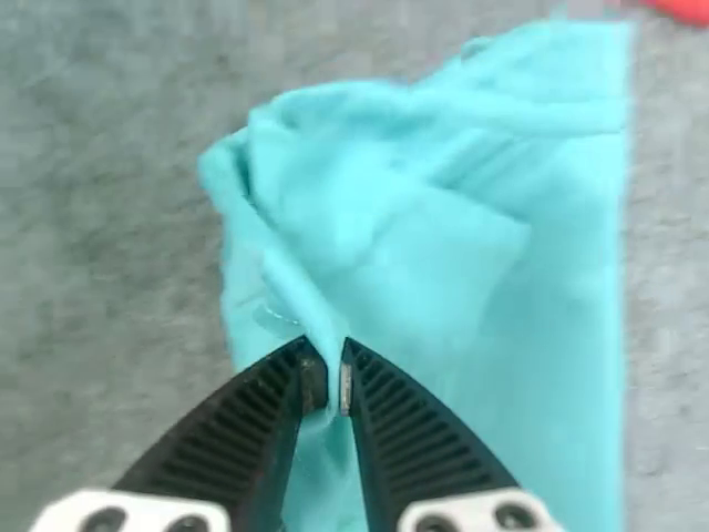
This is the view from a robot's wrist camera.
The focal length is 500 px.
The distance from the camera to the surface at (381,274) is 0.150 metres.
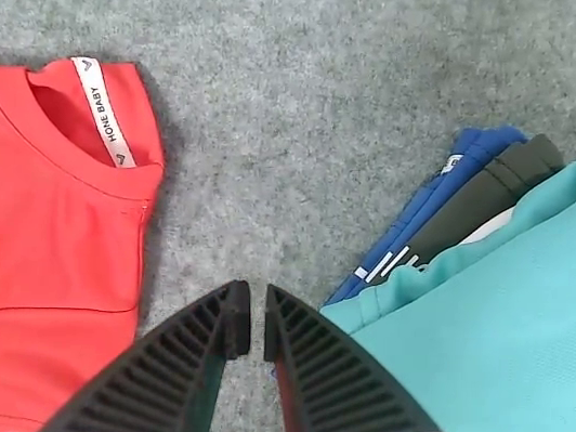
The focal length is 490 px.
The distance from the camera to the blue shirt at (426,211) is 0.235 metres.
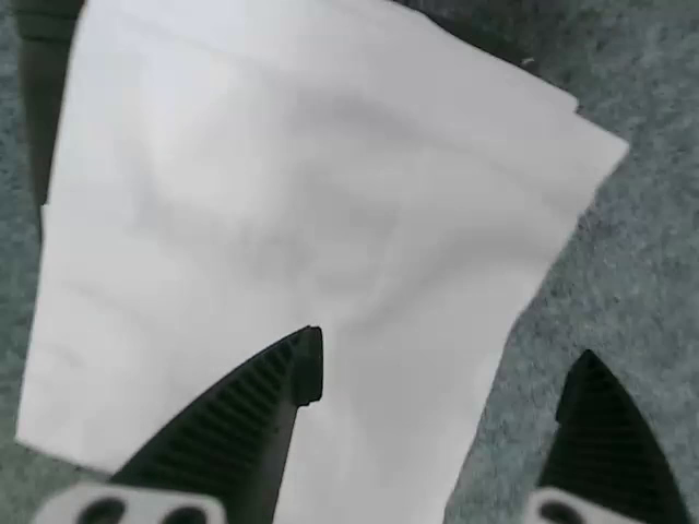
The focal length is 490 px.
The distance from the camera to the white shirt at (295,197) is 0.189 metres.
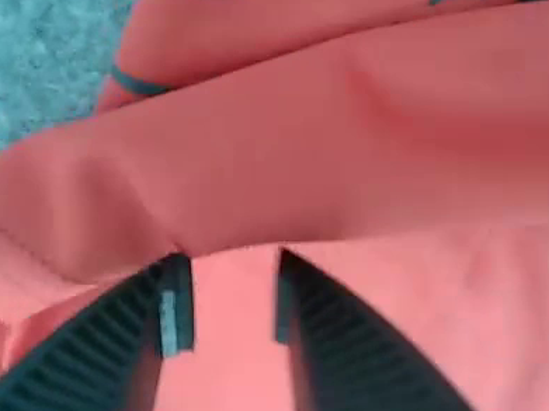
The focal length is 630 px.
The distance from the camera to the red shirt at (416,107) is 0.125 metres.
